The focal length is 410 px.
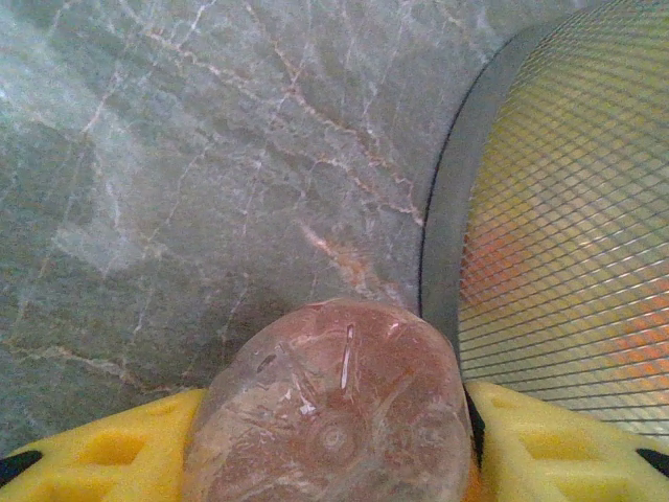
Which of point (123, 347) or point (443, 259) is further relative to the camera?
point (443, 259)

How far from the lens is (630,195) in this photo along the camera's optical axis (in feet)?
0.328

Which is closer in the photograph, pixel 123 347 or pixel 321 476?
pixel 321 476

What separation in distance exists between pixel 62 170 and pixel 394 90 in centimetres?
9.7

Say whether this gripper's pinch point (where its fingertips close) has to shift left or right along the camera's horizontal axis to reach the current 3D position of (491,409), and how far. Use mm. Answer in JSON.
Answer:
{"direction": "right", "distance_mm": 30}

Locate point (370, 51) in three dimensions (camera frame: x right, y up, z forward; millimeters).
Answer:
(12, 61, 124)

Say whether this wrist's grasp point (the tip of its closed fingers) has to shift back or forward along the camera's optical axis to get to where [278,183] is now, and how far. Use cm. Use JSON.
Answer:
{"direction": "forward", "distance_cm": 1.8}

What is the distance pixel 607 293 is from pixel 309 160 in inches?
3.33

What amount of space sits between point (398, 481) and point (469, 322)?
79mm

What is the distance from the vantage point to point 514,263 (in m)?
0.123

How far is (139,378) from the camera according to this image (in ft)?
0.318

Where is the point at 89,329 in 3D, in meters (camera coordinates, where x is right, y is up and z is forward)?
(-0.052, -0.017, 0.089)

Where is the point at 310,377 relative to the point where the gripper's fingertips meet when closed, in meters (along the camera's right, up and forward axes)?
(-0.005, 0.011, -0.017)

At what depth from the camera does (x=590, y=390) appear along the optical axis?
0.357ft

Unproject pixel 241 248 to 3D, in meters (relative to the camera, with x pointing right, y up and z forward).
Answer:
(-0.023, 0.001, 0.108)

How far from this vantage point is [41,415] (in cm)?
8.6

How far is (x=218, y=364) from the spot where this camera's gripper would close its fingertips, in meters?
0.034

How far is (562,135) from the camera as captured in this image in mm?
119

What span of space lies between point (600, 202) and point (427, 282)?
6.1 cm

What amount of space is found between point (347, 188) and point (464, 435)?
76mm

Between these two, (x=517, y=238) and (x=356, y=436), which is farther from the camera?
(x=517, y=238)

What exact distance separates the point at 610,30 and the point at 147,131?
0.138 meters

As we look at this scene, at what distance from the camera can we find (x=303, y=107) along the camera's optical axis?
4.44 inches

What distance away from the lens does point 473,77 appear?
0.154 metres

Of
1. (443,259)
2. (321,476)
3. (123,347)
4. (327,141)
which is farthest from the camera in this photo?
(443,259)

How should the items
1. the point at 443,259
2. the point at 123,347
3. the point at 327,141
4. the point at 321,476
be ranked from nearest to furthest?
the point at 321,476, the point at 123,347, the point at 327,141, the point at 443,259

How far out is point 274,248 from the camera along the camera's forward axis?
0.373 ft
